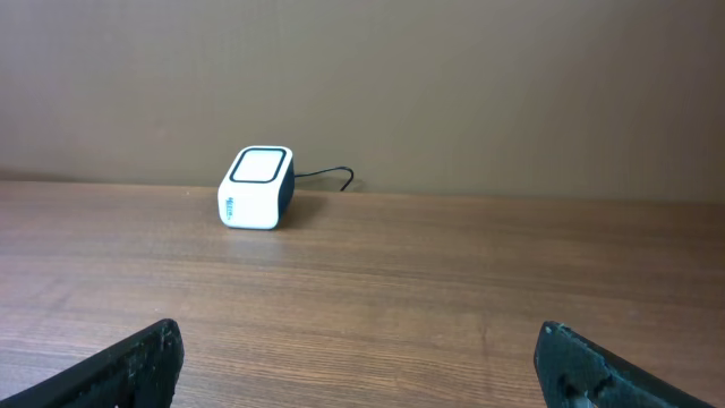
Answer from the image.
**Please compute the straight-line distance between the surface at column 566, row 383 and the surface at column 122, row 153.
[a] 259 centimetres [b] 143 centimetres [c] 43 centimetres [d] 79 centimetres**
[d]

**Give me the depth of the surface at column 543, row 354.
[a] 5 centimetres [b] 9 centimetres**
[b]

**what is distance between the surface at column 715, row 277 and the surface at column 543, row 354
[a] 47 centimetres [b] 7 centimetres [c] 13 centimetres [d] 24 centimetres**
[a]

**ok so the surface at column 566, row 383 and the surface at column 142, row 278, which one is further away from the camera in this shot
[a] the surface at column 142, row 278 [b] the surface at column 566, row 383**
[a]

